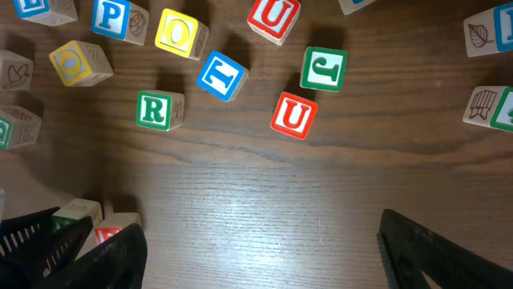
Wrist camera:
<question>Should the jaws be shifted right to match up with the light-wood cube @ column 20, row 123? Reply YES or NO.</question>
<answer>NO</answer>
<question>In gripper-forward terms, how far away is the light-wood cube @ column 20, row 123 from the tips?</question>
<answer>approx. 15.6 cm</answer>
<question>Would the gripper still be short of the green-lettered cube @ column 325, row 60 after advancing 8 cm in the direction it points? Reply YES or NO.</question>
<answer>YES</answer>
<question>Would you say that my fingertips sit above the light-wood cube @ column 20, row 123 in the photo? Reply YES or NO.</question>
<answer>NO</answer>
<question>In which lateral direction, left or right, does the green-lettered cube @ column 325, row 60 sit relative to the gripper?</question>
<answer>right</answer>
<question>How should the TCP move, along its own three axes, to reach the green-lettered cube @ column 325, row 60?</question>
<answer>right by 5.2 cm / up by 4.7 cm / forward by 13.0 cm</answer>
